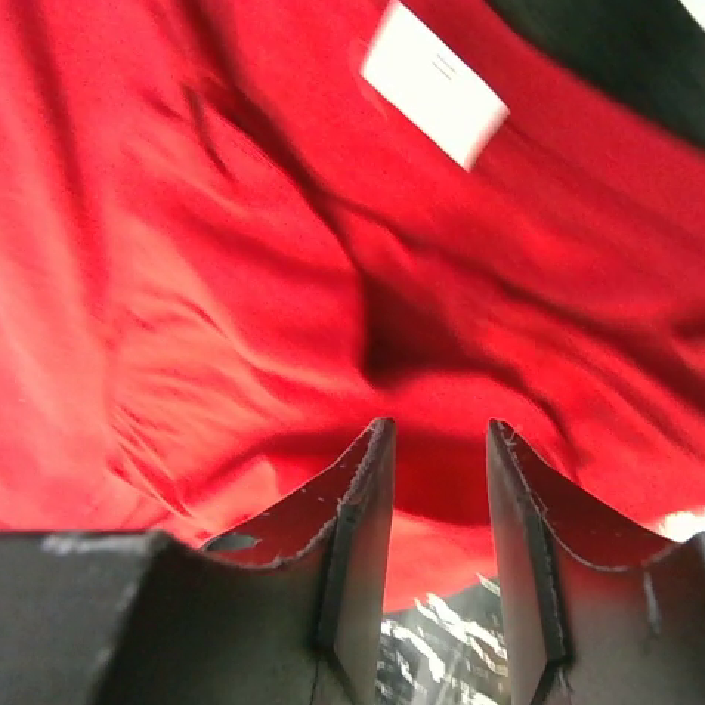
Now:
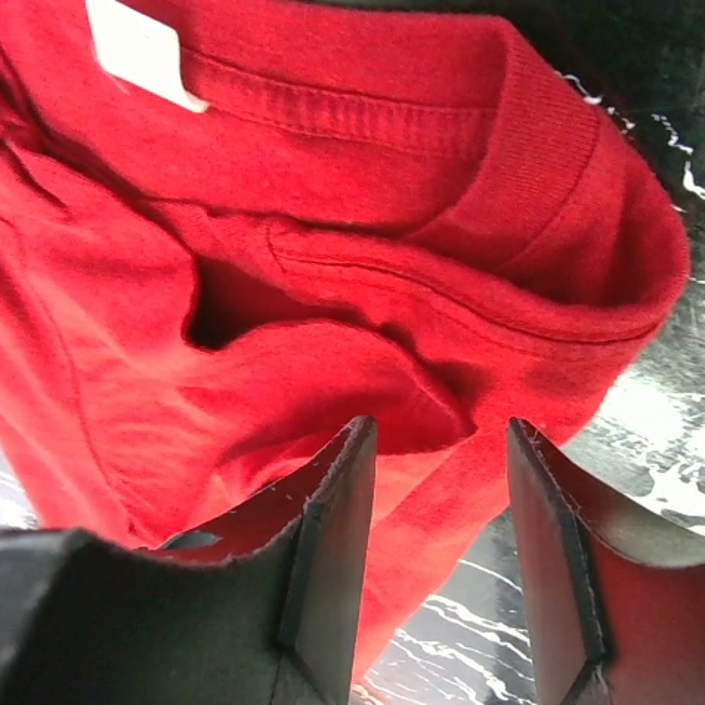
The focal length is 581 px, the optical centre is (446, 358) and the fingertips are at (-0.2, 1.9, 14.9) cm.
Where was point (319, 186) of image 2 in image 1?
[542, 262]
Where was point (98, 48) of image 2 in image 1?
[368, 55]
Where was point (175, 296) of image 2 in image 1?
[324, 303]
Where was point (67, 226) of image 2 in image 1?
[215, 193]
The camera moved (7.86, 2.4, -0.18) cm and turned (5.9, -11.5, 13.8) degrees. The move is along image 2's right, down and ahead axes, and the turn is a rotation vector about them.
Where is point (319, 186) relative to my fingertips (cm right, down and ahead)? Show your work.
Same point in image 1: (542, 262)
Lens distortion: small
Without the rotation = (542, 262) rotated by (-5.9, 11.5, -13.8) degrees = (644, 284)
Disparity in x = 644 - 319 = 325 px
Pixels from centre = 644 - 446 = 198 px
Depth = (focal length · move right - pixels from centre · move ahead) / disparity = (581 · 7.86 - 198 · (-0.18)) / 325 = (4566.66 - (-35.64)) / 325 = 4602.3 / 325 = 14.2 cm
Right of the camera = (x - centre x) · depth / focal length = (319 - 446) · 14.2 / 581 = -3.1 cm
Down from the camera = (y - centre y) · depth / focal length = (186 - 358) · 14.2 / 581 = -4.2 cm
From the fingertips = (right, down, depth) - fingertips = (-3.1, -4.2, 14.2) - (-0.2, 1.9, 14.9) = (-2.9, -6.1, -0.7) cm
Would the fingertips close on that exact spot? no
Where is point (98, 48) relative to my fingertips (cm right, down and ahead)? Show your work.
Same point in image 1: (368, 55)
Lens distortion: small
Without the rotation = (368, 55) rotated by (-5.9, 11.5, -13.8) degrees = (426, 143)
Disparity in x = 426 - 98 = 328 px
Pixels from centre = 426 - 446 = -20 px
Depth = (focal length · move right - pixels from centre · move ahead) / disparity = (581 · 7.86 - (-20) · (-0.18)) / 328 = (4566.66 - 3.6) / 328 = 4563.06 / 328 = 13.9 cm
Right of the camera ≈ -8.5 cm
Down from the camera ≈ -7.5 cm
From the fingertips = (right, down, depth) - fingertips = (-8.5, -7.5, 13.9) - (-0.2, 1.9, 14.9) = (-8.3, -9.4, -1.0) cm
Would the fingertips close on that exact spot? no
